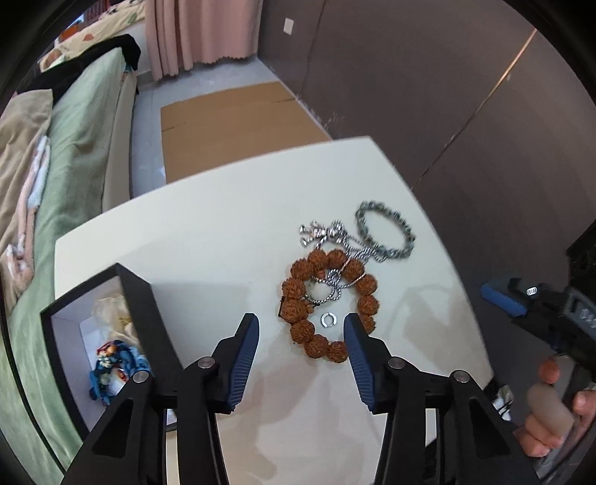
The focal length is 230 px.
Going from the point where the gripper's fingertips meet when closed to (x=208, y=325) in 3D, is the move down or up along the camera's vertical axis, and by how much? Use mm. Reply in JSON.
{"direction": "down", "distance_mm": 19}

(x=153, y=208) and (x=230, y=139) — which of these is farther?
(x=230, y=139)

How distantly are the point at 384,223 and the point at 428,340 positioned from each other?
0.427ft

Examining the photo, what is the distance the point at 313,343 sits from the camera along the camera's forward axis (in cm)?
16.8

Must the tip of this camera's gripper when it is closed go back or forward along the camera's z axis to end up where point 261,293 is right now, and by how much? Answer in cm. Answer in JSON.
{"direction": "forward", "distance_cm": 5.7}

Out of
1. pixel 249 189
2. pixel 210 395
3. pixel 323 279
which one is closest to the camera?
pixel 210 395

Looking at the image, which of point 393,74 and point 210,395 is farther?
point 393,74

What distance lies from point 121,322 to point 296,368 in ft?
0.475

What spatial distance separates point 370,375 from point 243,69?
159.6 cm

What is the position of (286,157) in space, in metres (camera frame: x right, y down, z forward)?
(-0.015, -0.115, 0.241)

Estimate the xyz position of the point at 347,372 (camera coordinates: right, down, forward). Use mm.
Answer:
(40, 96, 175)

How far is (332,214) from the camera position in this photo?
0.732 feet

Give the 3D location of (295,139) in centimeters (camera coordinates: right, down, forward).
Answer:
(-1.6, -48.8, 84.5)

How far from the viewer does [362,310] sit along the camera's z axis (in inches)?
7.32

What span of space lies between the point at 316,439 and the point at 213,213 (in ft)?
0.734

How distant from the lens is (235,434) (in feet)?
0.466

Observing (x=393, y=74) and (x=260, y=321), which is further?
(x=393, y=74)

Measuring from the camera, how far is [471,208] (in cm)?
45.4

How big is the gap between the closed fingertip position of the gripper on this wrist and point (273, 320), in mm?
57

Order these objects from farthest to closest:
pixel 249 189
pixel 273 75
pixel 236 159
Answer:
pixel 273 75
pixel 236 159
pixel 249 189

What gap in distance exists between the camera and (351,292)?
0.201 metres

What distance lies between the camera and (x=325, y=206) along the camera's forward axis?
0.225 meters

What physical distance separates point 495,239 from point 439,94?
15.24 inches

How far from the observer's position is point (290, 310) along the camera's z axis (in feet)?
0.562

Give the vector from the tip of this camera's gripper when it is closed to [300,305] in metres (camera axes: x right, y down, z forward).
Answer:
(0.001, 0.001, 0.044)

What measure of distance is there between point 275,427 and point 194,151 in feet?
2.990

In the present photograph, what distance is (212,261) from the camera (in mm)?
190
